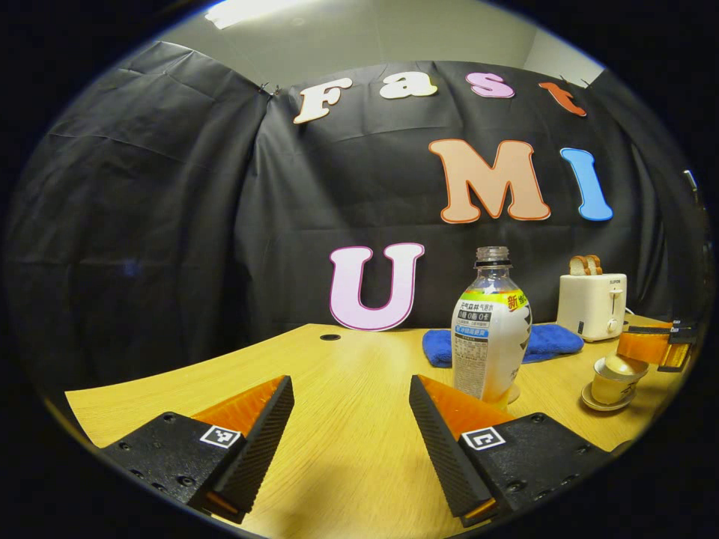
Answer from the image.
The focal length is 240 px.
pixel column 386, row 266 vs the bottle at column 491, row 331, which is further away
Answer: pixel column 386, row 266
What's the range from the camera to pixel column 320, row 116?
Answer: 34.0in
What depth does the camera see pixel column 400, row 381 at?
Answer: 13.9in
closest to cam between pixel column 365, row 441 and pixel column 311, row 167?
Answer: pixel column 365, row 441
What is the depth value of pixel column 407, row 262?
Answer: 30.1in
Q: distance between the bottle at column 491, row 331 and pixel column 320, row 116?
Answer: 44.7in
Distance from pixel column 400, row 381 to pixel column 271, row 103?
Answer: 59.7in
